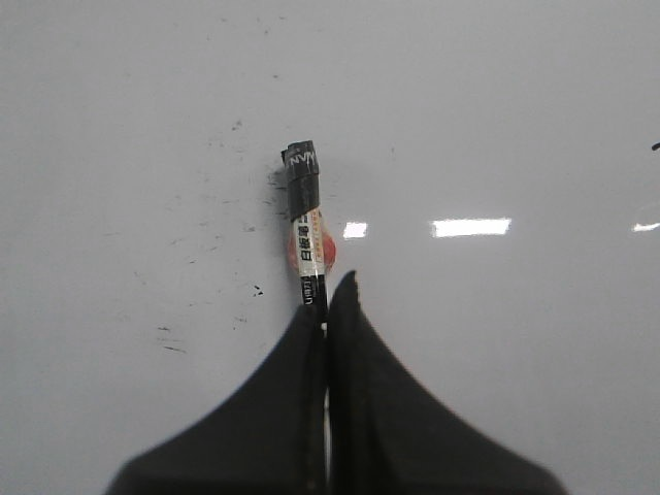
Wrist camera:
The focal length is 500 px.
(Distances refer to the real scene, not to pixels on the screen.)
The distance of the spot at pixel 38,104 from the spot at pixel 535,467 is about 14 inches.
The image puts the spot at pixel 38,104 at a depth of 13 inches.
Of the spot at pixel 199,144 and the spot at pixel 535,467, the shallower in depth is the spot at pixel 535,467.
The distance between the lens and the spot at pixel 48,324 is 13 inches.
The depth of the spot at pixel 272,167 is 13 inches.
